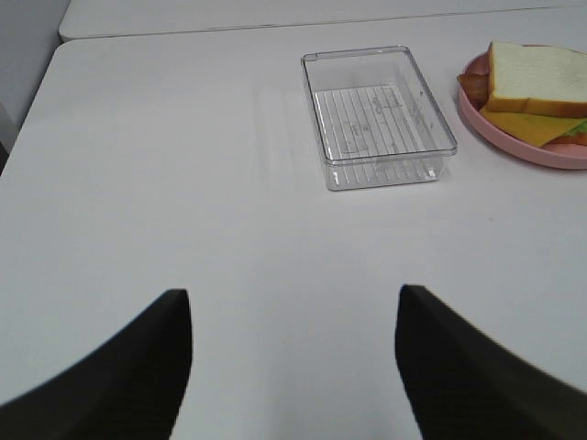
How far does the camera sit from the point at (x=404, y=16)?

27.7 inches

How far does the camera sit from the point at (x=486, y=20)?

27.3 inches

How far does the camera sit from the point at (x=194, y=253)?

16.8 inches

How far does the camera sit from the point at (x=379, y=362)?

14.1 inches

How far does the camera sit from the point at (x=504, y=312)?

15.1 inches

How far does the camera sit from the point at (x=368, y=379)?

13.7 inches

